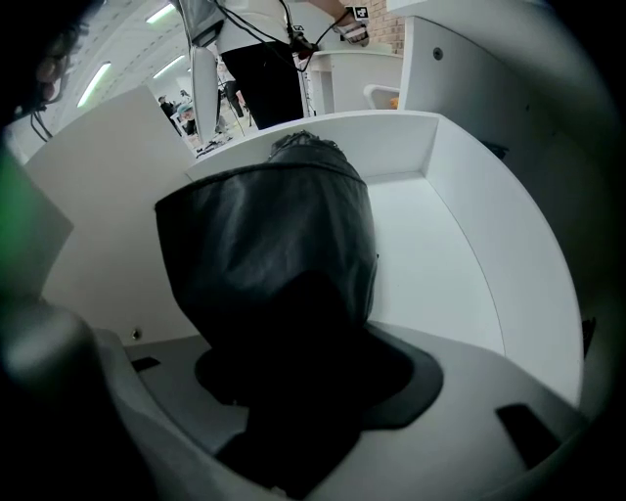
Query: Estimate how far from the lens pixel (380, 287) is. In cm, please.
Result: 11.4 cm
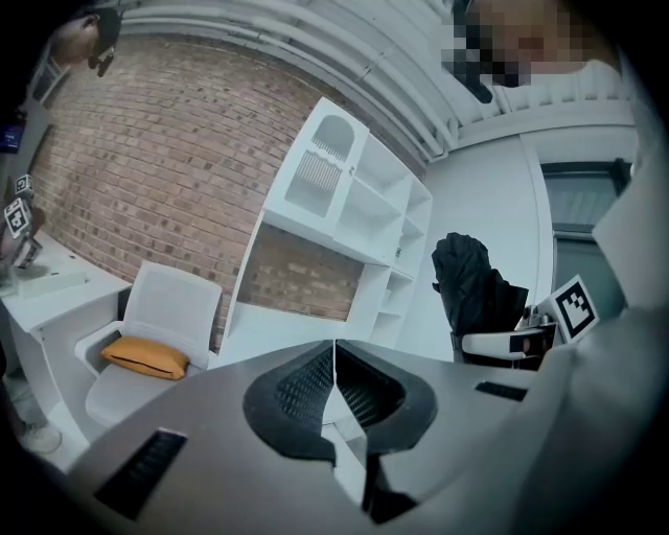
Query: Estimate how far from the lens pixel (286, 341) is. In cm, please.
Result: 63.6 cm
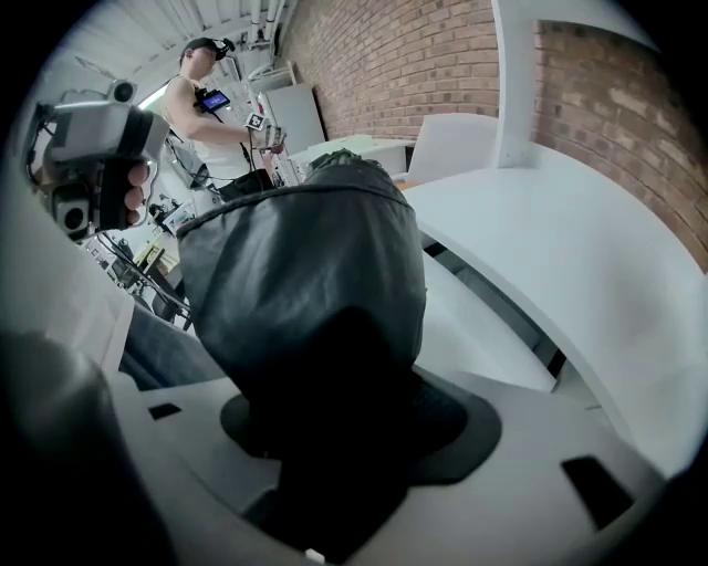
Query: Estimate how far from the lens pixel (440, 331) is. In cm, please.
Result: 28.7 cm
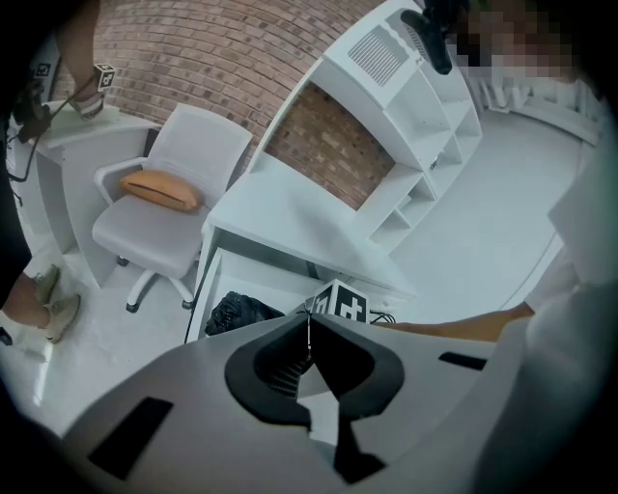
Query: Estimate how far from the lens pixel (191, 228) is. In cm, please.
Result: 53.4 cm
